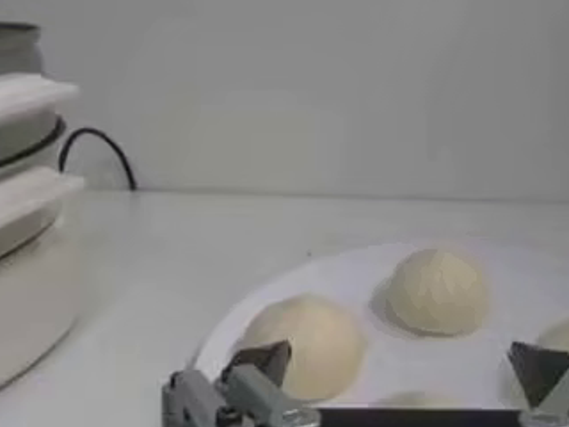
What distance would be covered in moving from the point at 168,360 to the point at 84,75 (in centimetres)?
41.1

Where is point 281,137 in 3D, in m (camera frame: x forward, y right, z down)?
(0.674, -0.001, -0.085)

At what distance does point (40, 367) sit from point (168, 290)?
0.397ft

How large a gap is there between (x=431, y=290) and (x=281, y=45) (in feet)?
1.15

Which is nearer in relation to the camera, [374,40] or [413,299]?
[413,299]

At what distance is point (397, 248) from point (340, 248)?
9.4cm

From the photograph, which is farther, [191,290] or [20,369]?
[191,290]

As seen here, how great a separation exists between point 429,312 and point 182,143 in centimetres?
40.8

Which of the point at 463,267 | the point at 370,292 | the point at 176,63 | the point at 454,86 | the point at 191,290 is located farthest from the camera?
the point at 176,63

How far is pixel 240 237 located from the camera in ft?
2.06

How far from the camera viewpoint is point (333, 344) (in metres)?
0.36

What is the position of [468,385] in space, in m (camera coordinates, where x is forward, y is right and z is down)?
(0.370, 0.120, 0.112)

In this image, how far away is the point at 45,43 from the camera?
2.313 ft

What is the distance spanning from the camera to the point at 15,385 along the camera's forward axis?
16.98 inches

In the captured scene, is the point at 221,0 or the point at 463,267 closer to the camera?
the point at 463,267

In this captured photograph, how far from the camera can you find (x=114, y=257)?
1.998 feet

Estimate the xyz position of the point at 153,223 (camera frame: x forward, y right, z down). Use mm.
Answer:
(680, -141, 11)

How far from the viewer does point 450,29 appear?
1.887ft

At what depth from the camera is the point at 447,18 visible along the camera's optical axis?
0.57m

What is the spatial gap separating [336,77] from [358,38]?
47 mm

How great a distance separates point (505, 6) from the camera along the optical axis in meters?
0.55

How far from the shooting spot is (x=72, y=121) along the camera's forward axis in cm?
73.9

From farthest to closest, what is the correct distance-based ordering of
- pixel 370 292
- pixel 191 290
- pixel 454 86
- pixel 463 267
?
pixel 454 86 > pixel 191 290 > pixel 370 292 > pixel 463 267
